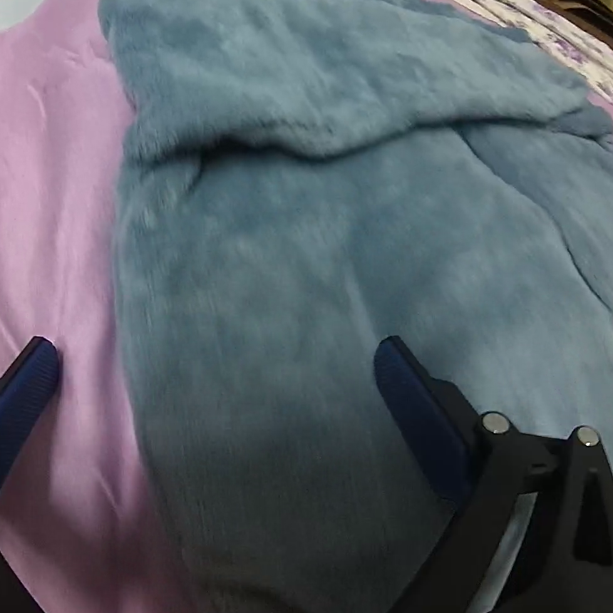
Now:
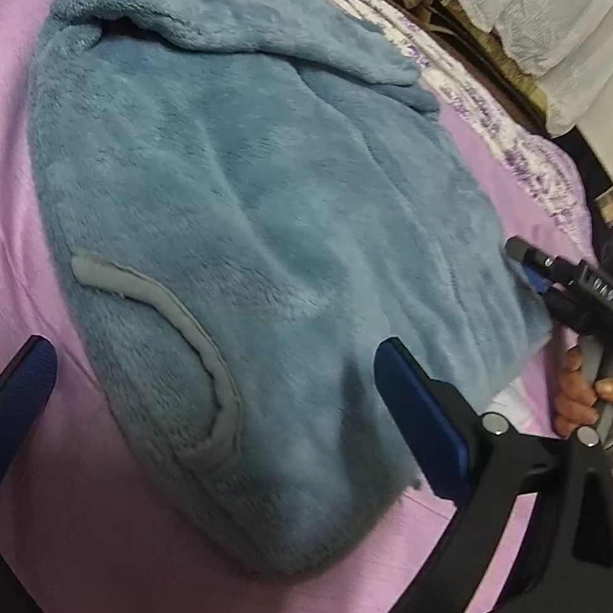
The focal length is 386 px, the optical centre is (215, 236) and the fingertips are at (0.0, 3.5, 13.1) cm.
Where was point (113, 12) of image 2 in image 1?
[205, 139]
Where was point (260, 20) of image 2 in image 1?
[404, 83]
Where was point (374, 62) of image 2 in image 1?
[540, 92]
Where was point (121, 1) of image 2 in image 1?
[211, 123]
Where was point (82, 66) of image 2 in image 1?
[176, 243]
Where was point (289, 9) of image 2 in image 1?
[431, 48]
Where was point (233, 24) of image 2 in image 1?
[372, 99]
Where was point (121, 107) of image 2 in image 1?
[240, 302]
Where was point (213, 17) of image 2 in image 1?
[343, 93]
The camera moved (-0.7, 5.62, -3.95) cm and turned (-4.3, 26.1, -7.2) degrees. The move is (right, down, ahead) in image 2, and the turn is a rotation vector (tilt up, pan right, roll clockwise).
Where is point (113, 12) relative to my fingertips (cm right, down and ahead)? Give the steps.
Same point in image 1: (205, 139)
Lens distortion: too large to triangulate
Depth by eye: about 15.0 cm
Right of the camera: about -4.7 cm
Down from the camera: about -10.2 cm
From the fingertips = (right, down, depth) - fingertips = (-4.7, -10.2, 15.0) - (0.0, 3.5, 13.1) = (-4.7, -13.7, 1.9) cm
If I closed now, would that point be between the fingertips? no
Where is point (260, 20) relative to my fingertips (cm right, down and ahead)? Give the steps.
Same point in image 1: (404, 83)
Lens distortion: too large to triangulate
Depth by eye: about 20.8 cm
Right of the camera: about 2.7 cm
Down from the camera: about -13.1 cm
From the fingertips = (right, down, depth) - fingertips = (2.7, -13.1, 20.8) - (0.0, 3.5, 13.1) = (2.7, -16.6, 7.7) cm
If I closed now, would that point be between the fingertips? no
